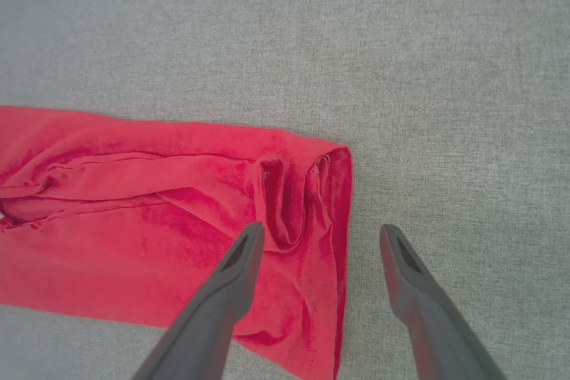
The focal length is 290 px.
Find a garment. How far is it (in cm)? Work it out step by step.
Position in the image: (98, 205)
Endpoints: (130, 322), (148, 121)
Apparent size = sqrt((148 - 130)**2 + (322 - 121)**2) = 202 px
Physical size ~ 12.7 cm
Depth = focal length * physical size / apparent size = 290 * 12.7 / 202 = 18.2 cm
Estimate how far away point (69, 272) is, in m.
0.193
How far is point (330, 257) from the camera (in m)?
0.139
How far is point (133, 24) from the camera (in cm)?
23.4
